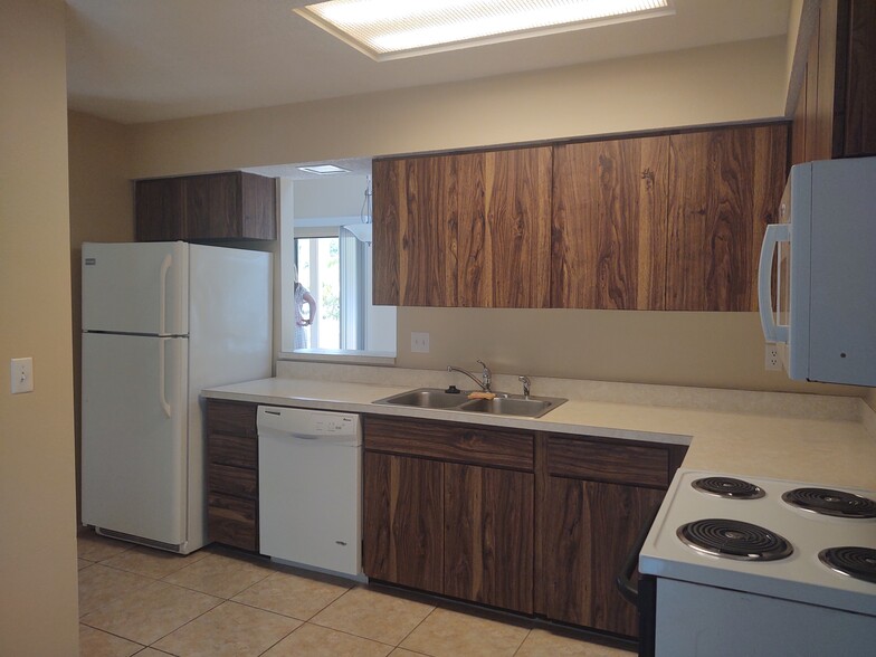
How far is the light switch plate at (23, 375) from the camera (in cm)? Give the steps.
Edge pixels: (21, 357), (22, 393)
Real size ≈ 11.5 cm
Apparent size = √((22 - 21)² + (393 - 357)²) = 36 px
Focal length ≈ 670 px
Depth = focal length × real size / apparent size = 670 × 11.5 / 36 = 214.0 cm
